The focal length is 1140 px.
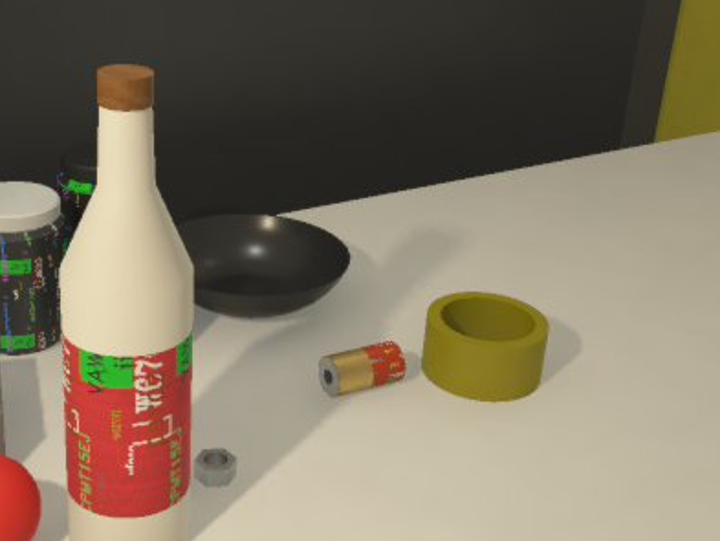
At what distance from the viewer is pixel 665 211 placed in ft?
4.293

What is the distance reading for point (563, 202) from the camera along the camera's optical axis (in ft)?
4.301

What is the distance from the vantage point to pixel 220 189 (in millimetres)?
1440

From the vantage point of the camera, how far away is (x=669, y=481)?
0.827 meters

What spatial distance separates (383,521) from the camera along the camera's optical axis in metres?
0.755

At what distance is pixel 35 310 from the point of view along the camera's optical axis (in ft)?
2.922

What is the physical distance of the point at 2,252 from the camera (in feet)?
2.822

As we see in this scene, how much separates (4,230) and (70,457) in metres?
0.254

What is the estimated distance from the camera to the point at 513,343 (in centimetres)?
89.2

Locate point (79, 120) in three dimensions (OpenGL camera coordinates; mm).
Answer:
(-322, 173, -1288)

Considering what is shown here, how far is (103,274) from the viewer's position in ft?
1.995

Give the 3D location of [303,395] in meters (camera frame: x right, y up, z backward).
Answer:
(-0.044, -0.097, -0.889)

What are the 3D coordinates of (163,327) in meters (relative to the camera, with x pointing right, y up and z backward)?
(-0.109, -0.032, -0.627)
